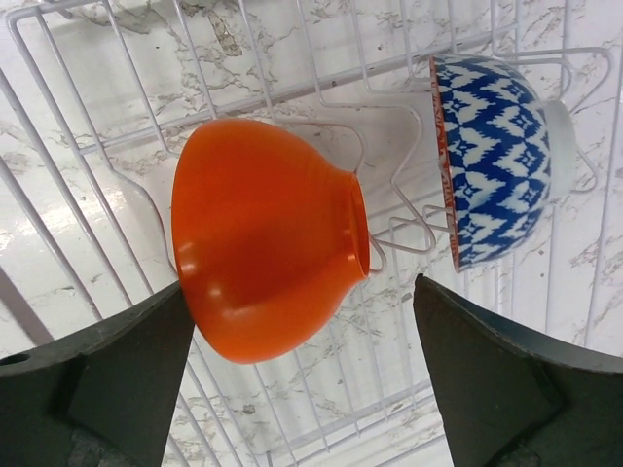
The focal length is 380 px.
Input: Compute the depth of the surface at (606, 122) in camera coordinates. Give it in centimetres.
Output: 31.7 centimetres
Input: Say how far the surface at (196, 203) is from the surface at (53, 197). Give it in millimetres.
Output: 141 millimetres
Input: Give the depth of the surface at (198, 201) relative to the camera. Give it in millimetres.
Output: 130 millimetres
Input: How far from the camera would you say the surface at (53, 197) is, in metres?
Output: 0.218 metres
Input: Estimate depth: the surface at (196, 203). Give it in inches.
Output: 5.1 inches
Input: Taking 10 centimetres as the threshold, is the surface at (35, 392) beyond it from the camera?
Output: nope
